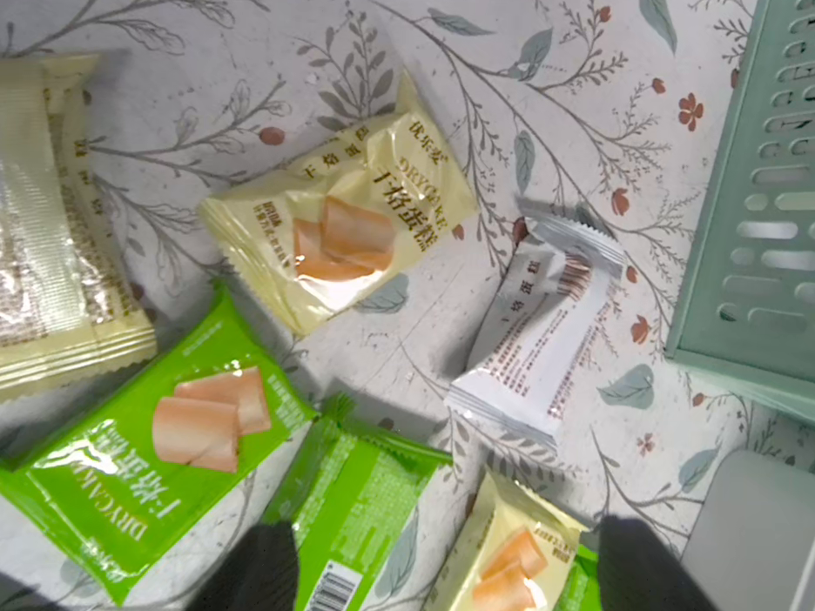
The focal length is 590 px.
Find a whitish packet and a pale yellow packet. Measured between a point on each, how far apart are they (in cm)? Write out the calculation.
Whitish packet: pixel (513, 387), depth ≈ 21.5 cm
Pale yellow packet: pixel (321, 228), depth ≈ 17.9 cm
Gap across the image ≈ 8.4 cm
Depth gap = 21.5 - 17.9 = 3.6 cm
Distance = √(gap across the image² + depth gap²) = √(8.4² + 3.6²) = 9.1 cm
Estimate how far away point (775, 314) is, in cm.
23.8
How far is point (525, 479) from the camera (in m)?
0.239
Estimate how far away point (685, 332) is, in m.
0.270
